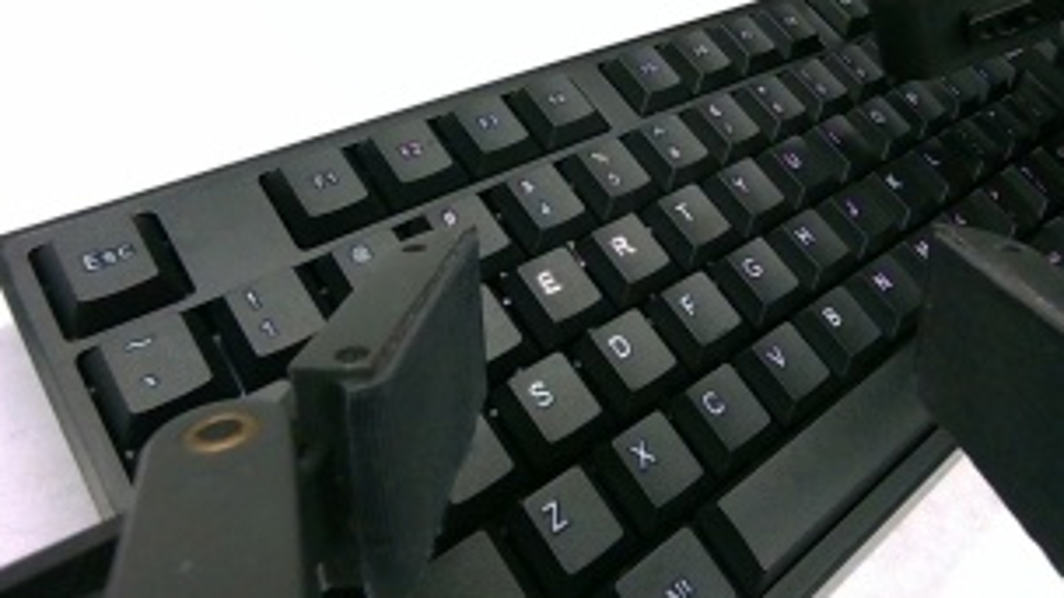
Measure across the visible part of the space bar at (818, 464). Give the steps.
Physical size ≈ 1.6 cm
Endpoints: (797, 439), (853, 506)
Size in pixels = √((853 - 797)² + (506 - 439)²) = 87 px
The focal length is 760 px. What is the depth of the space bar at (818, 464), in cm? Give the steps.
Distance = focal length · physical size / size in pixels = 760 · 1.6 / 87 = 14.0 cm
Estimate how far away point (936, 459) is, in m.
0.161
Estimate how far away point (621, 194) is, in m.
0.168
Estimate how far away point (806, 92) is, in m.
0.211
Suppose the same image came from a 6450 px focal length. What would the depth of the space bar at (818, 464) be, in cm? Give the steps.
Distance = focal length · physical size / size in pixels = 6450 · 1.6 / 87 = 118.6 cm
